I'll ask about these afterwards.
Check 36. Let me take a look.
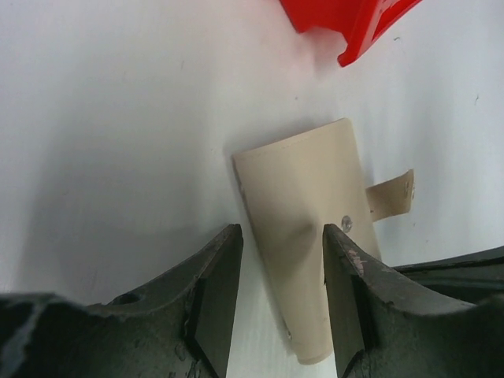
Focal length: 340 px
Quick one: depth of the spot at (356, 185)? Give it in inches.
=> 7.0 inches
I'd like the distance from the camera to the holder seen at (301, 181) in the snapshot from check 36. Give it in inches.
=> 6.1 inches
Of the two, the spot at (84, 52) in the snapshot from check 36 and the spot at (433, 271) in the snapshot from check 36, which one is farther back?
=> The spot at (433, 271) in the snapshot from check 36
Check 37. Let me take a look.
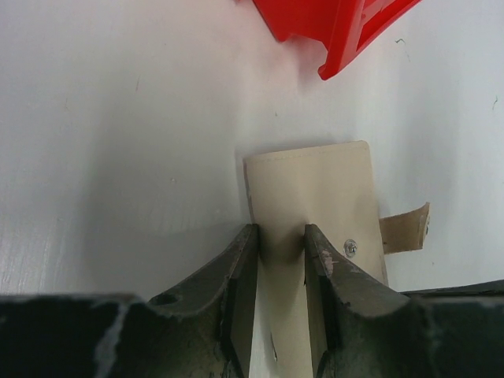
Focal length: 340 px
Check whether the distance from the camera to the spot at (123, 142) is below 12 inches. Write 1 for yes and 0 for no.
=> 1
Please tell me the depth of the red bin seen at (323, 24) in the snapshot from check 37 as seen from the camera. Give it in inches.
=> 5.4 inches
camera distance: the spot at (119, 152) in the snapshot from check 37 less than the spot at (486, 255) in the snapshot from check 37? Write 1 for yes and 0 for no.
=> 1
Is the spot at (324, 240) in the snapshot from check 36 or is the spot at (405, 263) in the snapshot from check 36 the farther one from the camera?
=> The spot at (405, 263) in the snapshot from check 36
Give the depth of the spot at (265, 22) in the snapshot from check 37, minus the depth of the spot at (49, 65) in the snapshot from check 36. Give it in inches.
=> 1.7 inches
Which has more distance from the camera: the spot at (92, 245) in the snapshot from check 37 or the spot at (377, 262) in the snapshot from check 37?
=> The spot at (377, 262) in the snapshot from check 37
